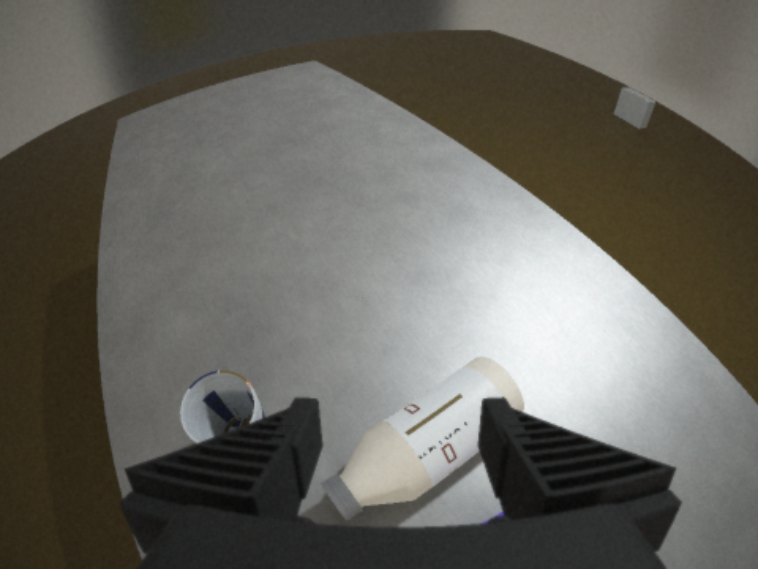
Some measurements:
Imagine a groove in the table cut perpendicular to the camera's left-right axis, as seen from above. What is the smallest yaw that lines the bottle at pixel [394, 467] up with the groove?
56 degrees
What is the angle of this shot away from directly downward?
41 degrees
